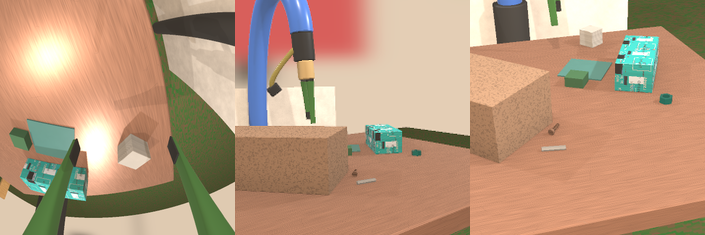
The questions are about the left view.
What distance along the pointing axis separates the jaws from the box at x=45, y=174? 3.5 cm
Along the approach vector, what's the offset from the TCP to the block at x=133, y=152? 3.1 cm
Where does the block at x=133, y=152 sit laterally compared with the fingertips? right by 1.2 cm
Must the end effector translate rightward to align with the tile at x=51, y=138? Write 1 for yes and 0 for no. 0
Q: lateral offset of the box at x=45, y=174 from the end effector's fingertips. left by 15.5 cm
